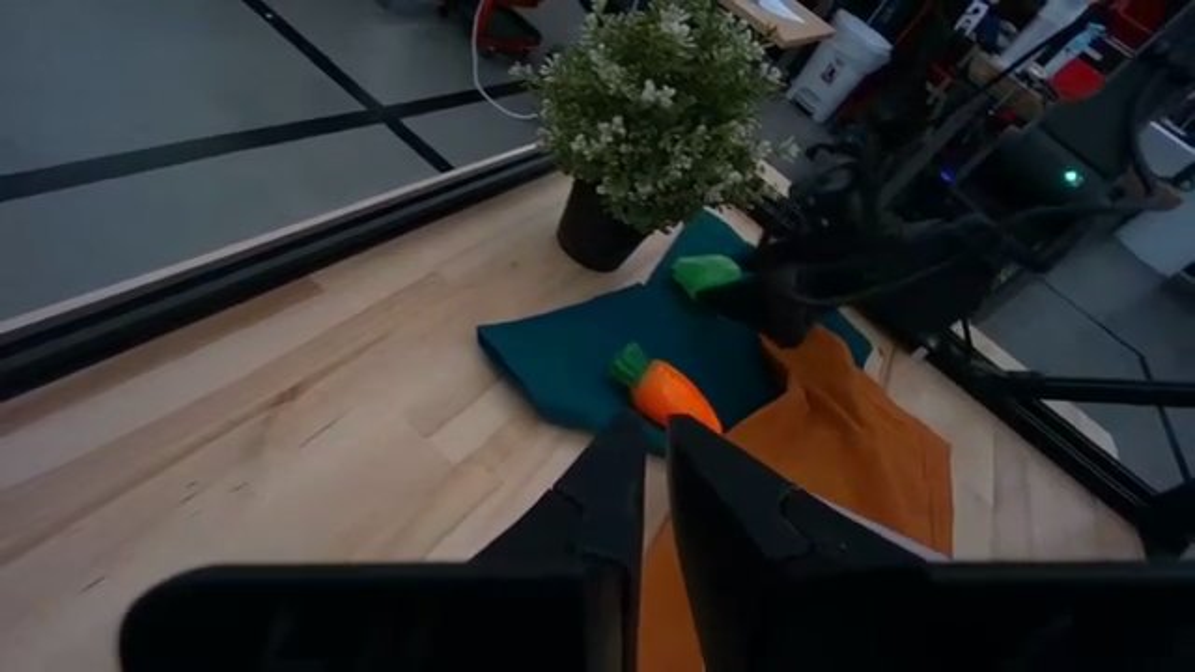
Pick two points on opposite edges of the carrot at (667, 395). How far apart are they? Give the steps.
Physical size ≈ 3.7 cm
Edge pixels: (650, 419), (682, 376)
Size in the image = √((682 - 650)² + (419 - 376)²) = 54 px
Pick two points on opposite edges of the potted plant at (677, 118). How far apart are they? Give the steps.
Physical size ≈ 15.8 cm
Edge pixels: (549, 153), (769, 94)
Size in the image = √((769 - 549)² + (153 - 94)²) = 228 px
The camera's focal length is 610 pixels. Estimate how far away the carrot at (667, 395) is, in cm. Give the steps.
Depth = focal length · physical size / size in the image = 610 · 3.7 / 54 = 41.8 cm
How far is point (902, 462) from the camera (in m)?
0.526
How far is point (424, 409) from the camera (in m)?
0.358
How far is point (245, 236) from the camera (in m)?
1.526
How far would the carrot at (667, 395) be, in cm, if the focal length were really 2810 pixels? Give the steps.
Depth = focal length · physical size / size in the image = 2810 · 3.7 / 54 = 192.5 cm
